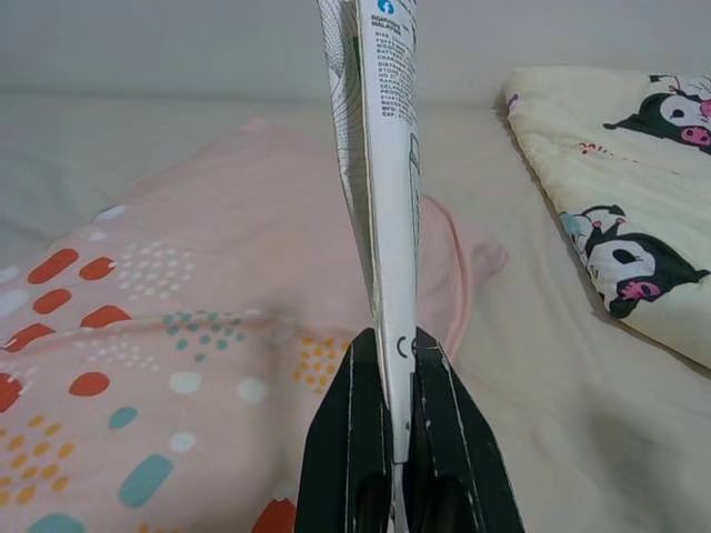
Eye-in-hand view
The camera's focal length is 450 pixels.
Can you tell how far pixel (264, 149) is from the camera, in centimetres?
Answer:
51.7 centimetres
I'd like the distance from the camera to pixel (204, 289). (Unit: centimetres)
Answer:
35.5 centimetres
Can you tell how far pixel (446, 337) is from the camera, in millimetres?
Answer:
437 millimetres
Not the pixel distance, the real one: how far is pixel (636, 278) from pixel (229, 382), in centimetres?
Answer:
45.5 centimetres
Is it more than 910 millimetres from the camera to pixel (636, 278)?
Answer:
no
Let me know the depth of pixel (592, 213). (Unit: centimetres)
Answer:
59.4 centimetres
